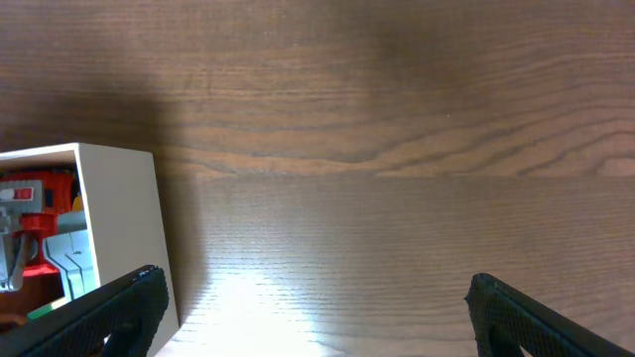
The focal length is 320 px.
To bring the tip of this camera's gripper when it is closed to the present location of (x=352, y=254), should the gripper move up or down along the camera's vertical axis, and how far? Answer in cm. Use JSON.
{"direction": "down", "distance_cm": 4.3}

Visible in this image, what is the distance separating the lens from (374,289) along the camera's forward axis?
32.4 cm

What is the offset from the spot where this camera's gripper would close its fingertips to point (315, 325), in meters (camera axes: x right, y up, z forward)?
(0.001, -0.116, 0.231)

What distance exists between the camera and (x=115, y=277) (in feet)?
0.804

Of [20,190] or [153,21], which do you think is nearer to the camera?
[20,190]

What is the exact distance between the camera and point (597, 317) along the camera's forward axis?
0.317 metres

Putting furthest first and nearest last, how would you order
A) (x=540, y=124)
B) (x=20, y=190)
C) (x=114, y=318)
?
1. (x=540, y=124)
2. (x=20, y=190)
3. (x=114, y=318)

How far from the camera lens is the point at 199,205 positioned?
12.99 inches

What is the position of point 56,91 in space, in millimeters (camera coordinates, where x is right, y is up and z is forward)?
(-272, 90, 335)

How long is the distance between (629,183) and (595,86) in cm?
10.2

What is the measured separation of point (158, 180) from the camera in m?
0.331

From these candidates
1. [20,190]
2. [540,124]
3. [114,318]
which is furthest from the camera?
[540,124]

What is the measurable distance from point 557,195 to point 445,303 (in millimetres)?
156

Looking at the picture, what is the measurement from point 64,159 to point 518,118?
42.6 centimetres

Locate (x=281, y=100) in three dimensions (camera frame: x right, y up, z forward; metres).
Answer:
(-0.034, 0.078, 0.329)

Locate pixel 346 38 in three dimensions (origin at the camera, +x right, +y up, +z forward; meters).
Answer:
(0.033, 0.142, 0.328)

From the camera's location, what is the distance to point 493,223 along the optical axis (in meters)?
0.321

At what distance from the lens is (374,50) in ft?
1.072

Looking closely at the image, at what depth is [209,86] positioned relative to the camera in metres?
0.331

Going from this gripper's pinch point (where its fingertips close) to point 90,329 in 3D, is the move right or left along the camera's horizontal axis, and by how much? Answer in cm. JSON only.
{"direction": "left", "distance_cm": 4.7}

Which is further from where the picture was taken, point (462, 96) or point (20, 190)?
point (462, 96)

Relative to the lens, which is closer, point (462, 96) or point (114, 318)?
point (114, 318)

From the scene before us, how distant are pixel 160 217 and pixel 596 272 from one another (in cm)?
44.2

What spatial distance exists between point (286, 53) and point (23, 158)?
240 millimetres

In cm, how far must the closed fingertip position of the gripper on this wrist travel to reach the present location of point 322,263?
23.7

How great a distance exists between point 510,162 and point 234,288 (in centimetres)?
30.7

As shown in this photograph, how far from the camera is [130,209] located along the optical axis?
0.919 feet
